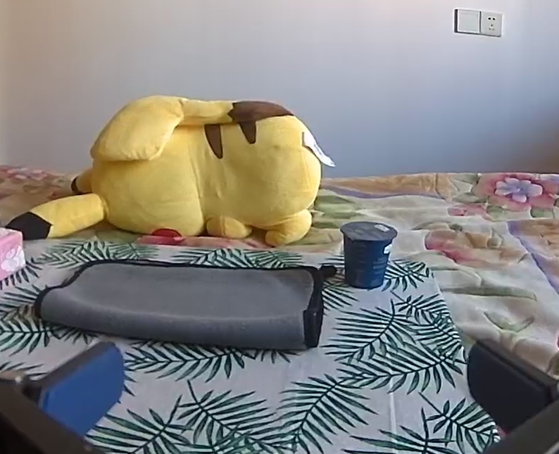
How much further from the camera does the surface at (392, 118) appear to be than the surface at (539, 323) in millimeters? Roughly is fine. Tell me briefly.
Answer: Something like 1170 millimeters.
Which is farther away in this picture, the surface at (194, 436) or the surface at (348, 163)? Answer in a sentence.
Answer: The surface at (348, 163) is the farther one.
How far off is the surface at (66, 248) from whoever took this picture in millimeters? Roughly is fine. Tell me briefly.
Answer: Somewhere near 700 millimeters.
Range to the surface at (170, 348) in millimeters? Roughly is fine. Tell me briefly.
Answer: Somewhere near 472 millimeters.
What's the straight distance from the surface at (392, 118) over to the surface at (505, 176) in millimeters? Roughly is fine. Tell me briefly.
Answer: Best guess: 742 millimeters.
Depth of the surface at (505, 176) from the viewer in millimeters? Roughly is fine. Tell me briefly.
Answer: Estimated at 1034 millimeters.
